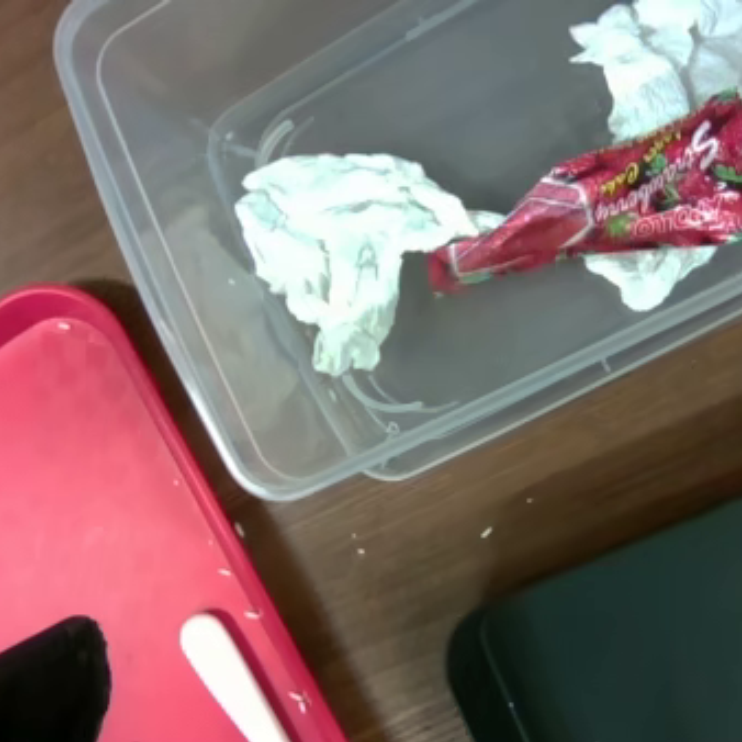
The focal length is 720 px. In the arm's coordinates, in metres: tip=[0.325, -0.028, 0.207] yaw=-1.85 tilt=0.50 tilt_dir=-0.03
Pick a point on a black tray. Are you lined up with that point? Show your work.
Black tray: pixel (617, 668)
Where the gripper would land: (517, 501)
Gap right in the picture ~ 0.042 m
Gap up in the picture ~ -0.070 m
Picture right, in the arm's axes = (cos(yaw), sin(yaw)) = (cos(-1.85), sin(-1.85)) = (-0.276, -0.961)
Picture up, in the arm's axes = (-sin(yaw), cos(yaw)) = (0.961, -0.276)
Move = gap right * picture right + gap up * picture up = 0.042 * (-0.276, -0.961) + (-0.070) * (0.961, -0.276) = (-0.079, -0.021) m
Goal = tip + move = (0.325, -0.028) + (-0.079, -0.021) = (0.246, -0.049) m
Length of the move = sqrt((-0.079)**2 + (-0.021)**2) = 0.082 m
Lined up (within 0.02 m)? 0.082 >= 0.02, so no
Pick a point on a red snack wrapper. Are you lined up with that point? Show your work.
Red snack wrapper: pixel (670, 187)
Where the gripper would land: (517, 501)
Gap right in the picture ~ 0.060 m
Gap up in the picture ~ 0.122 m
Picture right, in the arm's axes = (cos(yaw), sin(yaw)) = (cos(-1.85), sin(-1.85)) = (-0.276, -0.961)
Picture up, in the arm's axes = (-sin(yaw), cos(yaw)) = (0.961, -0.276)
Move = gap right * picture right + gap up * picture up = 0.060 * (-0.276, -0.961) + 0.122 * (0.961, -0.276) = (0.101, -0.091) m
Goal = tip + move = (0.325, -0.028) + (0.101, -0.091) = (0.426, -0.119) m
Length of the move = sqrt(0.101**2 + (-0.091)**2) = 0.136 m
Lined up (within 0.02 m)? 0.136 >= 0.02, so no
